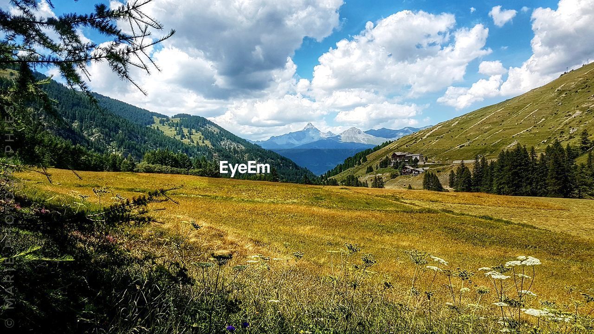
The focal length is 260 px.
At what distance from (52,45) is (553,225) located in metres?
44.8

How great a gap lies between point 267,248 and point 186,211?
12.6 m

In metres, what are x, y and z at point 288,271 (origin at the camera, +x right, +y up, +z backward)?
(-0.26, -3.33, -8.29)

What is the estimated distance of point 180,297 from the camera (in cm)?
420

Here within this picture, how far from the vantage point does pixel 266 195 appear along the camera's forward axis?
43469 mm

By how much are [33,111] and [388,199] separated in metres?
51.8

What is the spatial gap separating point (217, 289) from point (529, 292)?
6358mm

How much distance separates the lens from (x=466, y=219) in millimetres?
33344

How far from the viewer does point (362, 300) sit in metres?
5.83

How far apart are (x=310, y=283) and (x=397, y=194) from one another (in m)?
56.8

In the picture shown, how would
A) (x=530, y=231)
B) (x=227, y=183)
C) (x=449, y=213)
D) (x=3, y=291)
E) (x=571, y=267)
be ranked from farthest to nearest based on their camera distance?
(x=227, y=183) → (x=449, y=213) → (x=530, y=231) → (x=571, y=267) → (x=3, y=291)

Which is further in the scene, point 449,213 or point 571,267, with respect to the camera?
point 449,213

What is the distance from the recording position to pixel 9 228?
300 cm

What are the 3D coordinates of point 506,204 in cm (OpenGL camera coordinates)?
(3833, -683, -4769)

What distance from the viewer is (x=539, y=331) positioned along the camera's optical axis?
13.3 feet

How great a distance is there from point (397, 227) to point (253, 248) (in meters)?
17.8

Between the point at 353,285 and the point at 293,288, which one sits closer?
the point at 353,285

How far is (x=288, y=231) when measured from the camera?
21.6m

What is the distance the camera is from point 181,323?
12.0 feet

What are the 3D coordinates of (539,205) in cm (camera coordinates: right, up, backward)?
(4232, -667, -4541)

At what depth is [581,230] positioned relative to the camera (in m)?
28.8

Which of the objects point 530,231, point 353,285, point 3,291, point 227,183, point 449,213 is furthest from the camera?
point 227,183

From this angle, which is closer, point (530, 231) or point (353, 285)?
point (353, 285)
